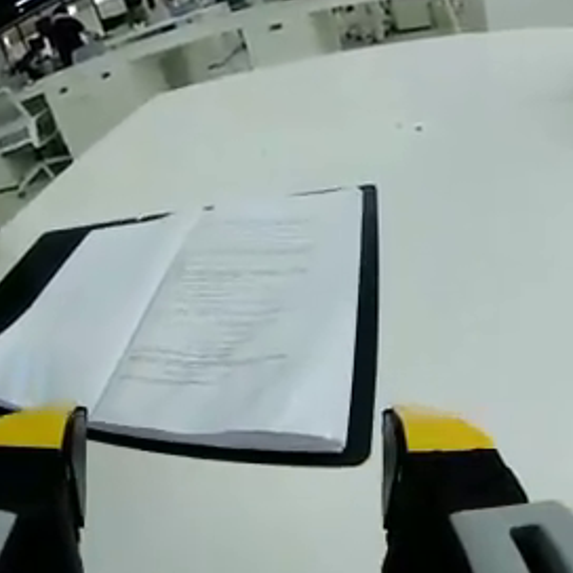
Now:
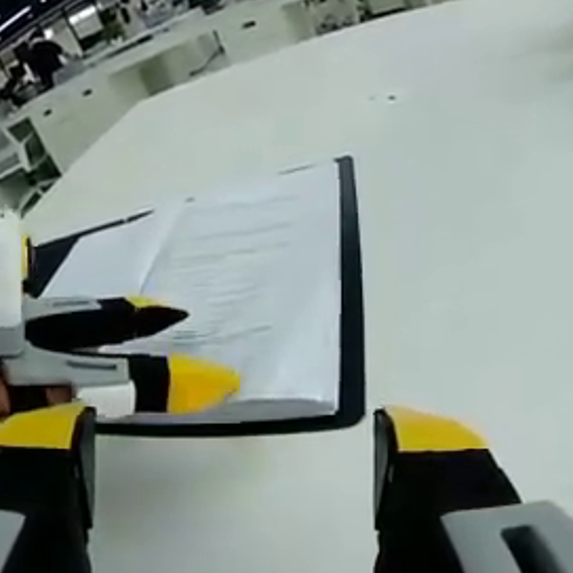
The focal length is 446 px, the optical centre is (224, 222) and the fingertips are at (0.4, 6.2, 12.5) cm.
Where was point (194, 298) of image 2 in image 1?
[208, 314]
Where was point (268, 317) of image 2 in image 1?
[283, 344]
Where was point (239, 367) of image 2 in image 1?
[250, 394]
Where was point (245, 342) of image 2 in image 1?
[258, 368]
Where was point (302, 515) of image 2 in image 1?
[304, 543]
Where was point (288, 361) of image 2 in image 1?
[300, 393]
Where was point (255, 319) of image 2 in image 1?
[270, 345]
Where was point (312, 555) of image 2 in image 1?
out of view
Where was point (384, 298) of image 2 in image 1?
[400, 322]
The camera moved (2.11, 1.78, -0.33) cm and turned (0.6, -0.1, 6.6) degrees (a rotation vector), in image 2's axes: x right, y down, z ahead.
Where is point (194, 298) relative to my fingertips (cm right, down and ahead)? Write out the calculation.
Same point in image 1: (208, 314)
Lens distortion: small
Corrected for the turn = (208, 314) rotated by (-0.6, 0.1, -6.6) degrees = (220, 320)
Shift in x = 220 - 194 = 26 px
Pixels from centre = 220 - 224 = -4 px
Depth = (focal length × move right - pixels from centre × move ahead) / shift = (446 × 2.11 - (-4) × (-0.33)) / 26 = (941.06 - 1.32) / 26 = 939.74 / 26 = 36.1 cm
Right of the camera = (x - centre x) × depth / focal length = (194 - 224) × 36.1 / 446 = -2.4 cm
Down from the camera = (y - centre y) × depth / focal length = (298 - 222) × 36.1 / 446 = 6.2 cm
Offset = (right, down, depth) - fingertips = (-2.4, 6.2, 36.1) - (0.4, 6.2, 12.5) = (-2.8, 0.0, 23.6) cm
Between the fingers? no
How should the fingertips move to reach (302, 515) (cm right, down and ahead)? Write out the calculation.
Same point in image 1: (304, 543)
Lens distortion: too large to triangulate
Depth by eye ≈ 19.0 cm
Right of the camera ≈ 4.0 cm
Down from the camera ≈ 15.0 cm
Offset = (right, down, depth) - fingertips = (4.0, 15.0, 19.0) - (0.4, 6.2, 12.5) = (3.6, 8.8, 6.5) cm
Between the fingers? no
